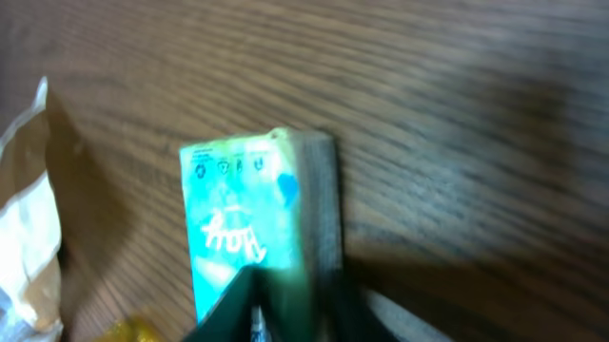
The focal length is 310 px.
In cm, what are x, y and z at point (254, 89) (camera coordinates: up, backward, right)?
(3.2, -12.2, -1.9)

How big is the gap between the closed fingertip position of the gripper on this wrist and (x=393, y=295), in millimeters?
30

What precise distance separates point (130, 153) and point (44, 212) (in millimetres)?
48

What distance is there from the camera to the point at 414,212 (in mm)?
92

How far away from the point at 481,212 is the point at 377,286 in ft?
0.129

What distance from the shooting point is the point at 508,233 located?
0.080 meters

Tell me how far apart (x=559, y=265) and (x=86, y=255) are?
24.8 cm

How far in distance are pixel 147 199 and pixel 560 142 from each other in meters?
0.173

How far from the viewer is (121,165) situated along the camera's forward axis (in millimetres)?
176

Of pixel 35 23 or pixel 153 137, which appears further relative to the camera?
pixel 35 23

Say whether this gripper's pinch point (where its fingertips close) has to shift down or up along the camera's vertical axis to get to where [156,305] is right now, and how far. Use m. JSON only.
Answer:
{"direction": "down", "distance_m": 0.038}

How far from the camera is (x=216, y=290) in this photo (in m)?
0.094

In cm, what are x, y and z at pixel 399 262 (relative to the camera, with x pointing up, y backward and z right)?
(-2.9, -9.5, 3.0)

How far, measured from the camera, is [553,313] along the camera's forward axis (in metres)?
0.076

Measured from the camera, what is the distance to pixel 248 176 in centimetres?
8.5

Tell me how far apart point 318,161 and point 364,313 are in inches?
1.72

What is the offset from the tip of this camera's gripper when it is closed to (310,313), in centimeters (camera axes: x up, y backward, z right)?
(-0.3, 1.4, 0.3)

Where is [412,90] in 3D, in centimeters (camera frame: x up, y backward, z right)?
(2.3, -9.1, 3.3)

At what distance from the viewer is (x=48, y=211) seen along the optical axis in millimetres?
148

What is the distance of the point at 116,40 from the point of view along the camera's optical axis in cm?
17.4

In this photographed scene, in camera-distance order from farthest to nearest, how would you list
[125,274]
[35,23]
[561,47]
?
1. [35,23]
2. [125,274]
3. [561,47]

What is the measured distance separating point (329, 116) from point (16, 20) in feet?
0.983

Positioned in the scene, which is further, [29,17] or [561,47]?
[29,17]

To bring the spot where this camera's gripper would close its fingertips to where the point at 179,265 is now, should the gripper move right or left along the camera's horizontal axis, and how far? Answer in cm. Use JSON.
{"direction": "left", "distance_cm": 6.1}

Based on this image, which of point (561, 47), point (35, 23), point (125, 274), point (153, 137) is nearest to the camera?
point (561, 47)

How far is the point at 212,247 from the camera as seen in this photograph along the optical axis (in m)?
0.094
